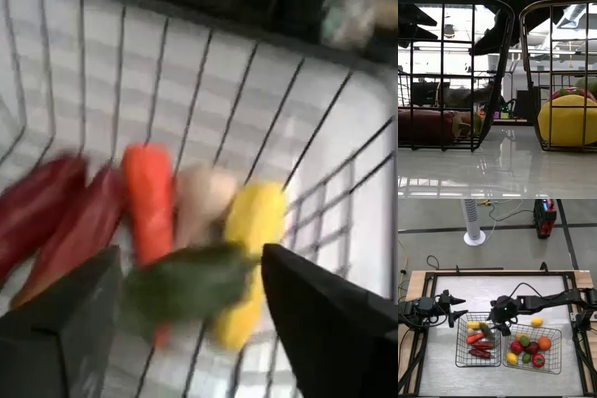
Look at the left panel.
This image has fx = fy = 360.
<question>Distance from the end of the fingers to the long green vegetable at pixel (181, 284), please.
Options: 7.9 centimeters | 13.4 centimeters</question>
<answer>7.9 centimeters</answer>
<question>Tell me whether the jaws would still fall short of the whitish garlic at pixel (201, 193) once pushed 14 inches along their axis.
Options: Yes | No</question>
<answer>No</answer>
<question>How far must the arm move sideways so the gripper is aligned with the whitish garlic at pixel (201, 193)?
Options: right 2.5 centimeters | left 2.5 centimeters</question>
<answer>right 2.5 centimeters</answer>
